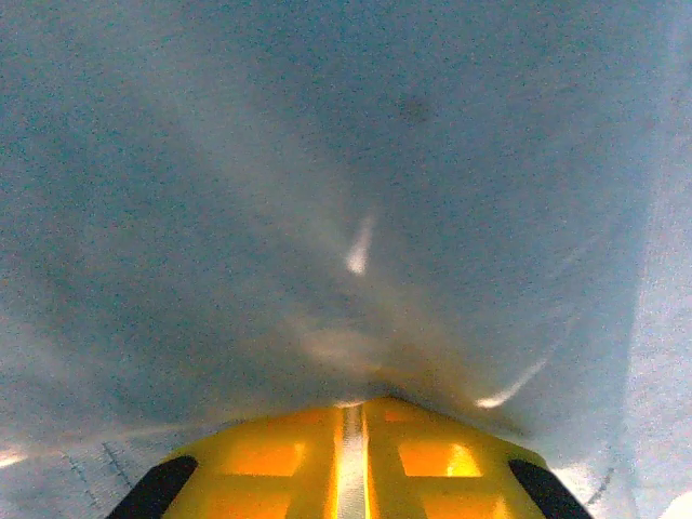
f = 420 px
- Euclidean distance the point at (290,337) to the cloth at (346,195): 30 millimetres
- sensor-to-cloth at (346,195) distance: 64 millimetres
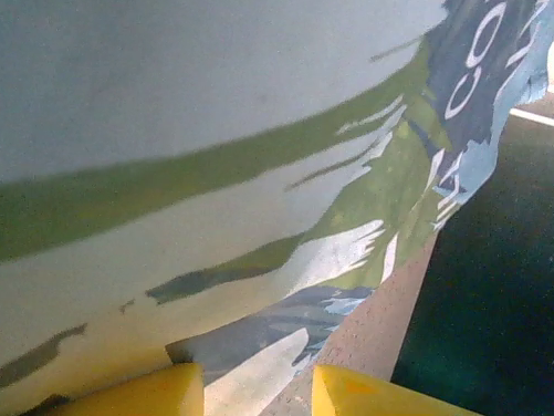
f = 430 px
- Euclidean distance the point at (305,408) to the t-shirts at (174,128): 229 millimetres
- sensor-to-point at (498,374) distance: 419 millimetres
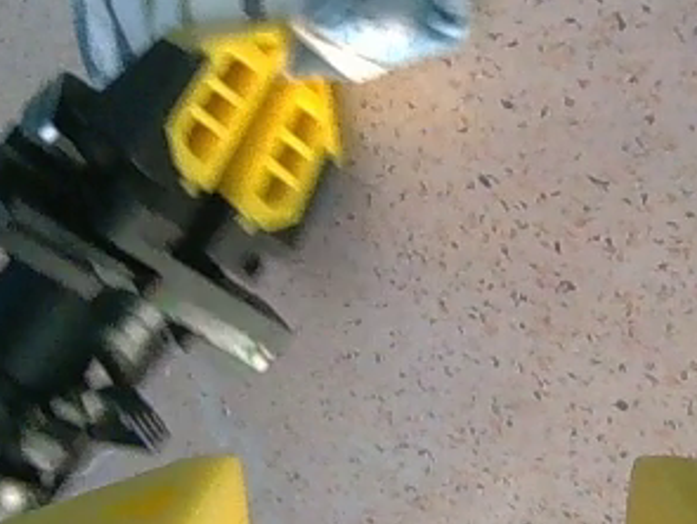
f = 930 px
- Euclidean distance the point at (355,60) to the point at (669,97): 89 millimetres
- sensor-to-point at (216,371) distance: 442 millimetres
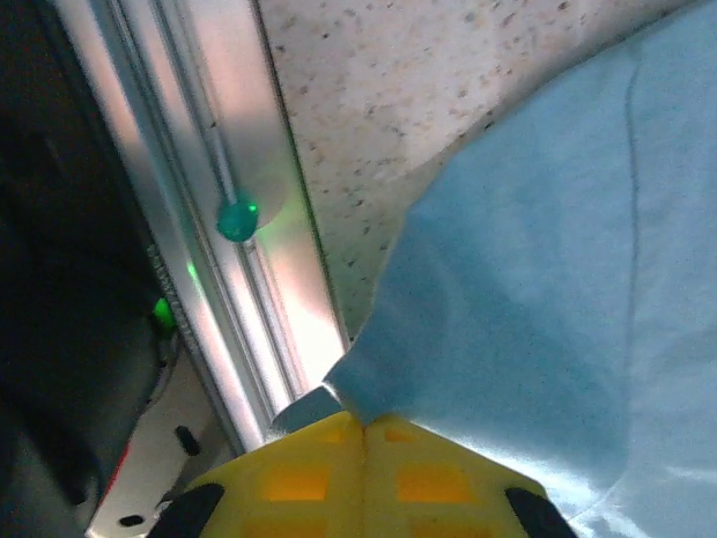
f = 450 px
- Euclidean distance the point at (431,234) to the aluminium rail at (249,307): 79 millimetres
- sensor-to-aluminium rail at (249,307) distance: 180 millimetres
